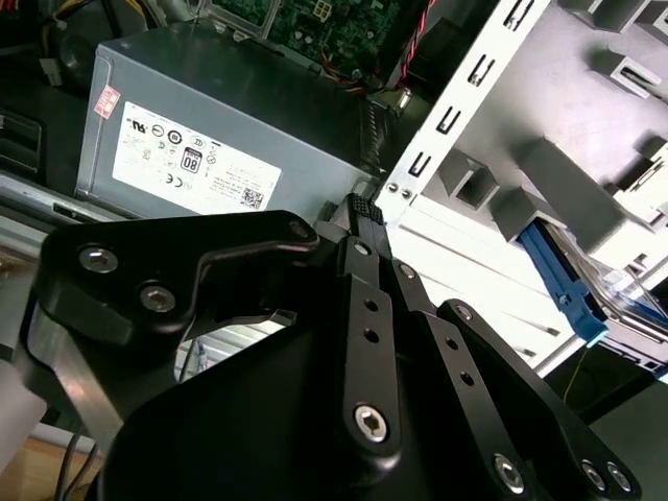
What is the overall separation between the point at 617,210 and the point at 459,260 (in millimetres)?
193

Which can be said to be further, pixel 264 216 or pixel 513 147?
pixel 513 147

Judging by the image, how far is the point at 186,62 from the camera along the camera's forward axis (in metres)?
0.20

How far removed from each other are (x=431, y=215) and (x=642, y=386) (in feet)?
5.82

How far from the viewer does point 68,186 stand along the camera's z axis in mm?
220

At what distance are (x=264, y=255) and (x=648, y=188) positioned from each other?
0.38m

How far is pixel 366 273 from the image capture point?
0.11m

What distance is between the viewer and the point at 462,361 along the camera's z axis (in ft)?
0.30

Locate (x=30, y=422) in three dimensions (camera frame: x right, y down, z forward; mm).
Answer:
(-287, 165, 388)

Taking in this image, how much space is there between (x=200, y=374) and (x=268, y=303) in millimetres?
42

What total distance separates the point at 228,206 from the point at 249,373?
0.505 ft

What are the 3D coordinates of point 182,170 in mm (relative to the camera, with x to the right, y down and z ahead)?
(-75, -39, 205)

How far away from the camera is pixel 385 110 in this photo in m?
0.31

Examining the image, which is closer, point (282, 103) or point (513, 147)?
point (282, 103)

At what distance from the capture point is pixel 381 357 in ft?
0.26

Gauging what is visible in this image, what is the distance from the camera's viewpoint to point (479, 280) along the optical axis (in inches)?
16.97

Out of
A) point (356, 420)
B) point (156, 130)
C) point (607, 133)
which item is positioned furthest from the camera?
point (607, 133)

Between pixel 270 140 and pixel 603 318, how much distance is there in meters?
0.23

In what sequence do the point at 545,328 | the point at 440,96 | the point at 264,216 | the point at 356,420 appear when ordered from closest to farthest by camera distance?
1. the point at 356,420
2. the point at 264,216
3. the point at 440,96
4. the point at 545,328

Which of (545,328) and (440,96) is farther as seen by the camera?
(545,328)

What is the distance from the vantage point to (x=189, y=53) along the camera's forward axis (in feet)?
0.71

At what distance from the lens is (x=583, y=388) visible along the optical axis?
1692mm

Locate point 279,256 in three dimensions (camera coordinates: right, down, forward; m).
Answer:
(-0.014, 0.002, 0.107)
